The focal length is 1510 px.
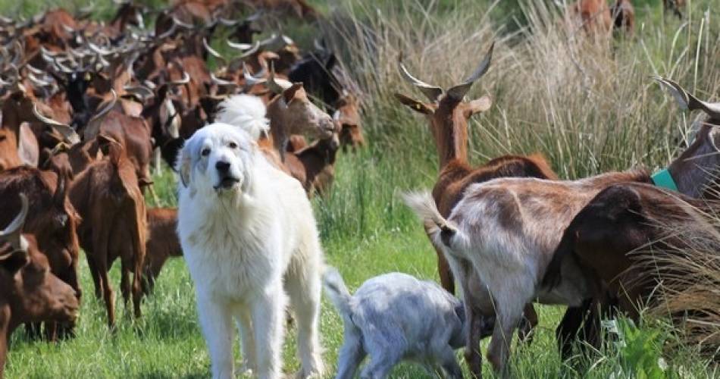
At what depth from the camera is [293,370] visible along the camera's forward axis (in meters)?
9.79

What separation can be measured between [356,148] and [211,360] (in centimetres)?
865

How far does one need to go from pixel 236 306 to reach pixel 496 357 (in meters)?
1.79

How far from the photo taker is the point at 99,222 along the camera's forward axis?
1138 centimetres

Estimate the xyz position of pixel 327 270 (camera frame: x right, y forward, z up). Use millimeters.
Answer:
(-182, 8531, -461)

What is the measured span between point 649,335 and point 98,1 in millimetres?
28963

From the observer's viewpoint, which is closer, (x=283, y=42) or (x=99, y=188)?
(x=99, y=188)

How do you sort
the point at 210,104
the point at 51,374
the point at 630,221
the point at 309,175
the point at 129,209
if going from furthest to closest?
the point at 210,104, the point at 309,175, the point at 129,209, the point at 51,374, the point at 630,221

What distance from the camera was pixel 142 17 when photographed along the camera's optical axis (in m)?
32.4

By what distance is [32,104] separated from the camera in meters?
14.8

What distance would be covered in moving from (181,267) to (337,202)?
1547 millimetres

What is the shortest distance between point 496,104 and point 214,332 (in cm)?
629

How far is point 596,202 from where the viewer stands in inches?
302

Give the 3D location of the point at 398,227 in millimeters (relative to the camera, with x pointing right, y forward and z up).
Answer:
(348, 13727, -341)

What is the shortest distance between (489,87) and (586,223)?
7338 millimetres

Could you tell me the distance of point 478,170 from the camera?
9.91 metres

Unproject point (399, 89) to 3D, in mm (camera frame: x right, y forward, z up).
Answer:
(442, 16750, 1107)

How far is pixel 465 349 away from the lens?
7.94 metres

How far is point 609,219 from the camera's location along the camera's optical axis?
24.9ft

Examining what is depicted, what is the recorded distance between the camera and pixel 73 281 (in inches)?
430

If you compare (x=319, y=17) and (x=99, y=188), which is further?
(x=319, y=17)

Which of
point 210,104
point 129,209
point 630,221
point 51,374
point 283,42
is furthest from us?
point 283,42
